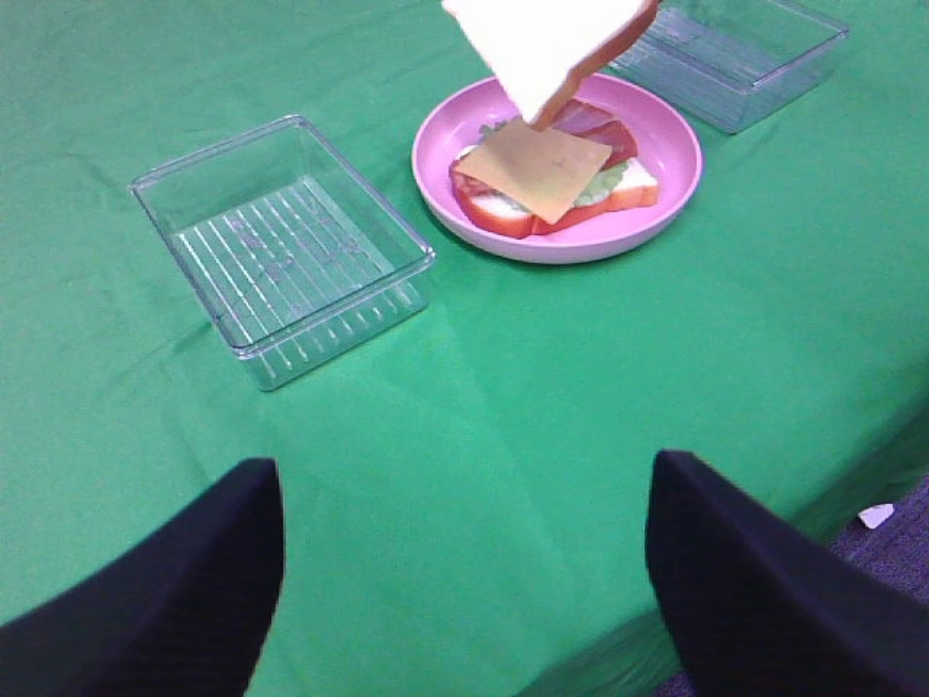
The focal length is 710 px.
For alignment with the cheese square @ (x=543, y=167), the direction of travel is right.
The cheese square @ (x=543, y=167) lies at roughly 20.2 inches from the camera.
